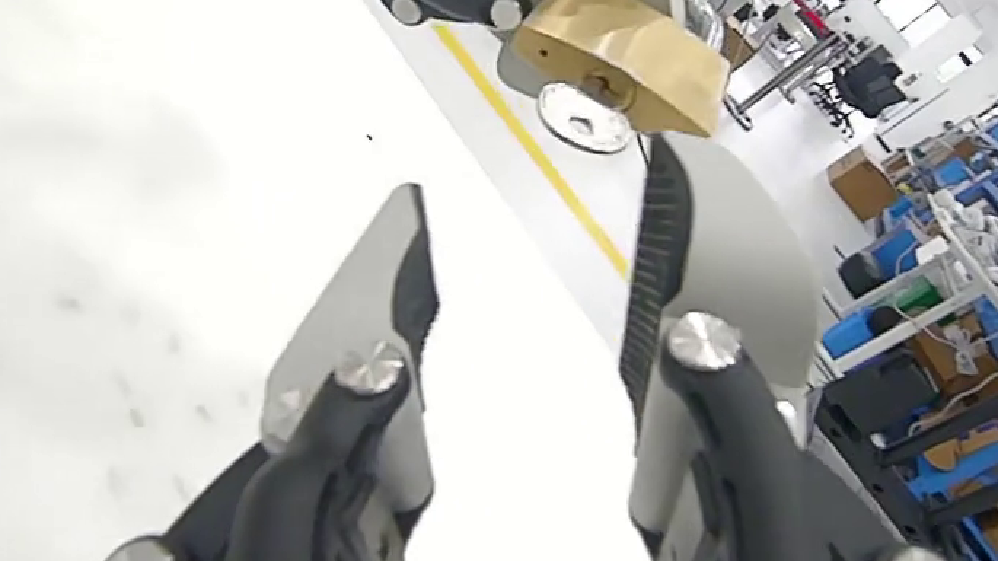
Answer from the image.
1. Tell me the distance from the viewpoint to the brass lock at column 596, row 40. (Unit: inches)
The camera is 6.0 in from the brass lock at column 596, row 40.
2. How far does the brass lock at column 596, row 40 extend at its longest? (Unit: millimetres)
I'd say 47 mm.
